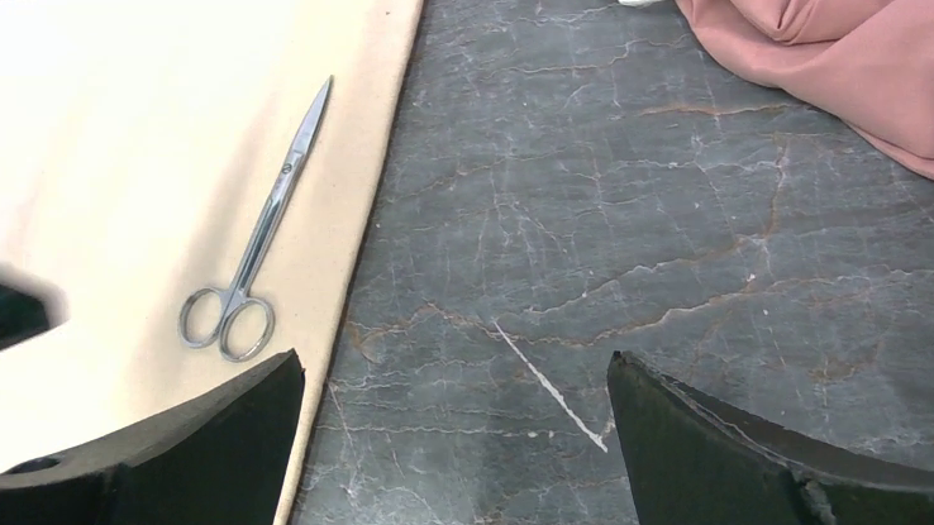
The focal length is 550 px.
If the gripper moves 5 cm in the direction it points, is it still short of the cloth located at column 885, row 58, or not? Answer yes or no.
yes
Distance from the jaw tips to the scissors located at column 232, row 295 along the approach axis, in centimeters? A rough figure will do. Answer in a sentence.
The forward distance from the fingertips along the tool axis to the scissors located at column 232, row 295 is 9 cm.
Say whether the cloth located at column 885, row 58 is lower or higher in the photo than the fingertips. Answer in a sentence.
In the photo, the cloth located at column 885, row 58 appears higher than the fingertips.
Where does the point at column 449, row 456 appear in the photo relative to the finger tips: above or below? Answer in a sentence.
The point at column 449, row 456 appears below the finger tips in the photo.
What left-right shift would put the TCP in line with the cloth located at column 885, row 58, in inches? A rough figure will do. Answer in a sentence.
The arm's lateral step to align the jaws with the cloth located at column 885, row 58 is 6 in to the right.
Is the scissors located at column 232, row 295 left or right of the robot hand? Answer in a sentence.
The side of the gripper that the scissors located at column 232, row 295 is on is the left.
